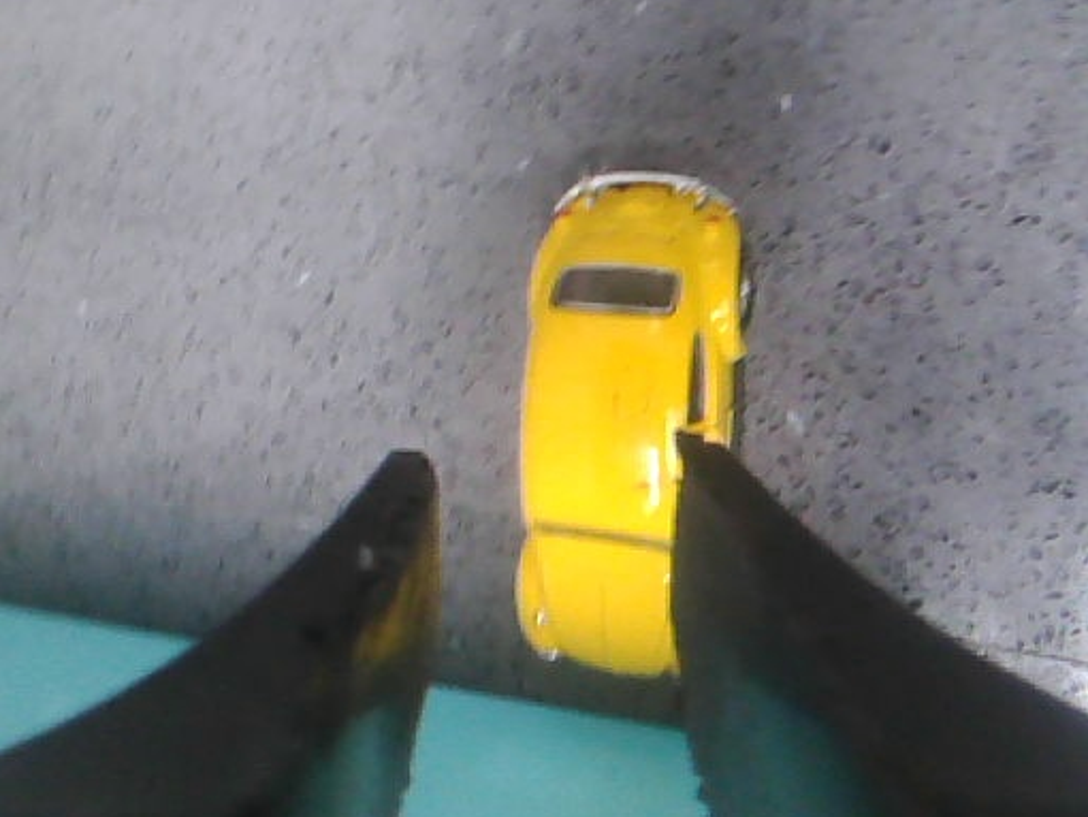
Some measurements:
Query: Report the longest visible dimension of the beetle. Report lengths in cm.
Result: 10.6 centimeters
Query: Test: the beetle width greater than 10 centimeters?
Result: no
